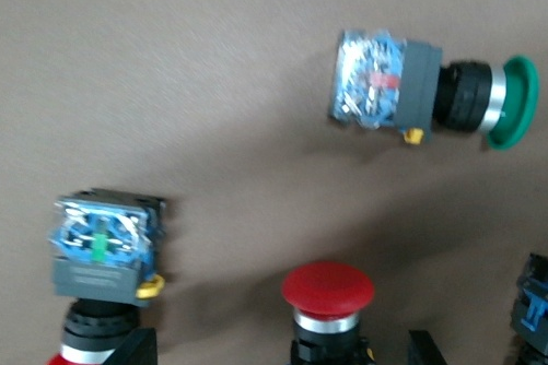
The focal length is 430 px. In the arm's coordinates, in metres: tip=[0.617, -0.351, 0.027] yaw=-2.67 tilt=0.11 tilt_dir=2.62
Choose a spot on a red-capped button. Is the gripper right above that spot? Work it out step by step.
Red-capped button: pixel (326, 289)
Where the gripper would land: (283, 296)
Error right in the picture ~ 0.019 m
Error up in the picture ~ 0.015 m
Picture right, in the arm's axes = (cos(yaw), sin(yaw)) = (cos(-2.67), sin(-2.67)) = (-0.891, -0.454)
Picture up, in the arm's axes = (-sin(yaw), cos(yaw)) = (0.454, -0.891)
Move = error right * picture right + error up * picture up = 0.019 * (-0.891, -0.454) + 0.015 * (0.454, -0.891) = (-0.010, -0.022) m
Goal = tip + move = (0.617, -0.351) + (-0.010, -0.022) = (0.607, -0.373) m
Distance to move = sqrt((-0.010)**2 + (-0.022)**2) = 0.024 m
Lined up (within 0.02 m)? 0.024 >= 0.02, so no
